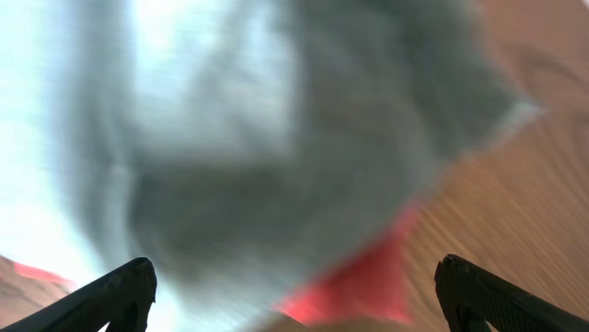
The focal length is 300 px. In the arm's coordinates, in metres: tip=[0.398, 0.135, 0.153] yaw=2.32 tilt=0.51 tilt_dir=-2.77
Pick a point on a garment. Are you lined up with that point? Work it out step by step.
Garment: pixel (230, 129)
Where the gripper would land: (256, 208)
Error right in the image ≈ -0.022 m
Error up in the image ≈ 0.066 m
Image right, in the arm's axes = (cos(yaw), sin(yaw)) = (cos(2.32), sin(2.32)) = (-0.681, 0.732)
Image up, in the arm's axes = (-sin(yaw), cos(yaw)) = (-0.732, -0.681)
Move = error right × image right + error up × image up = -0.022 × (-0.681, 0.732) + 0.066 × (-0.732, -0.681) = (-0.033, -0.061) m
Target = tip + move = (0.398, 0.135) + (-0.033, -0.061) = (0.365, 0.074) m
Length of the move = √((-0.033)² + (-0.061)²) = 0.069 m
Lined up (within 0.02 m)? 0.069 ≥ 0.02, so no
